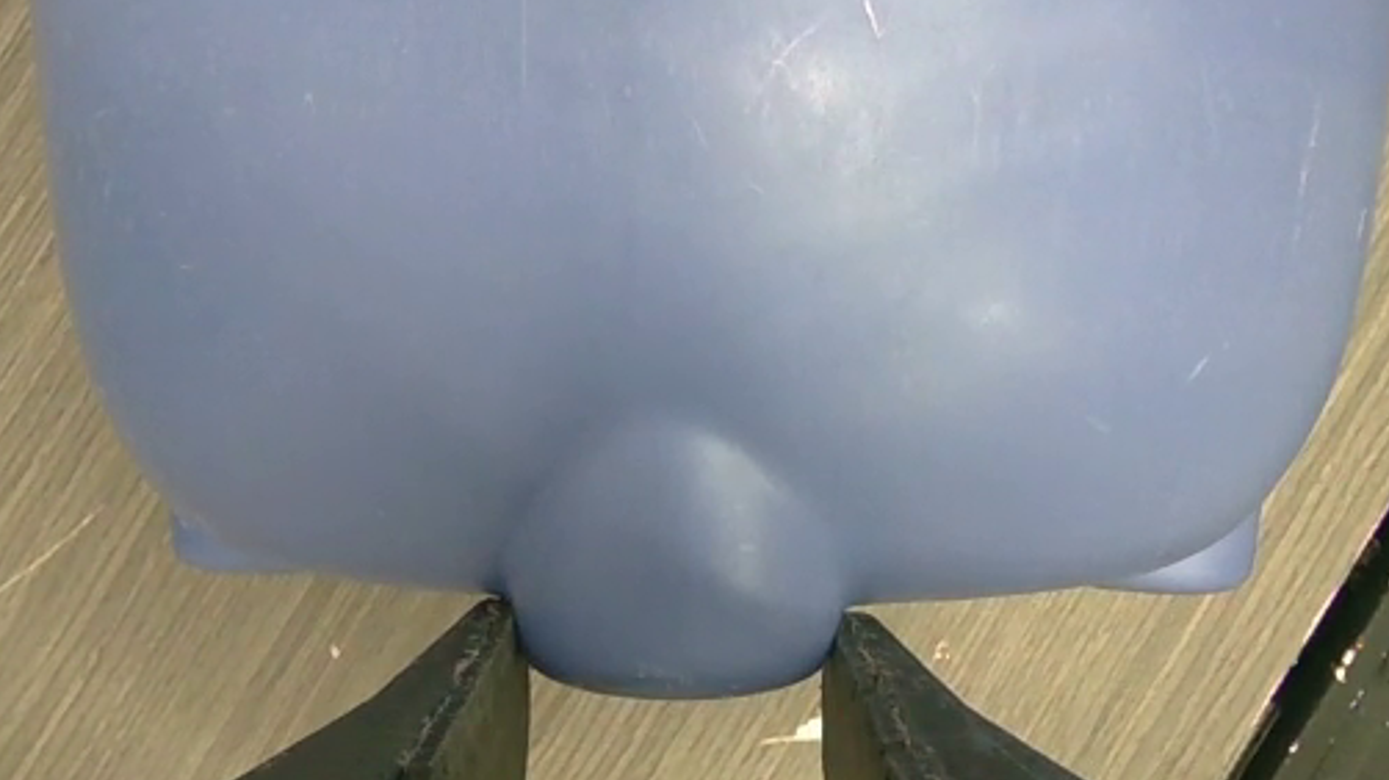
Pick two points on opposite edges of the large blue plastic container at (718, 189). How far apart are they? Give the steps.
True size ≈ 14.3 cm
Opposite edges: (62, 257), (1362, 257)
Size in the image = 1362 − 62 = 1300 px
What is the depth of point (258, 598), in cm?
30.9
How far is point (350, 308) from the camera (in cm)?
12.0
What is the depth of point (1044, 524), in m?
0.125
